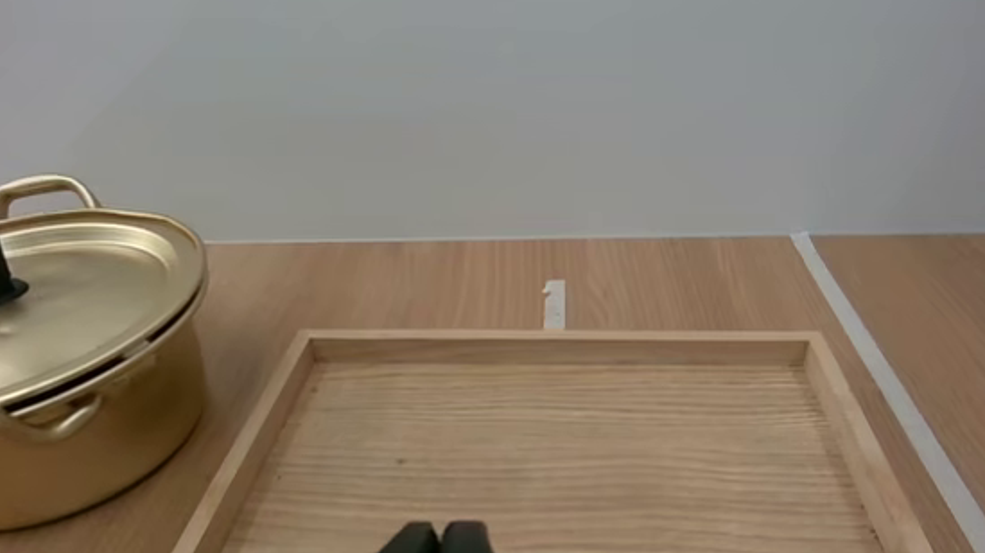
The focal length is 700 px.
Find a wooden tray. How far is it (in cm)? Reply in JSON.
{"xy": [553, 465], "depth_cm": 29.2}
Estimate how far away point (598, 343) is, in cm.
34.0
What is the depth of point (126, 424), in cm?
28.0
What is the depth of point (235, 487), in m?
0.273
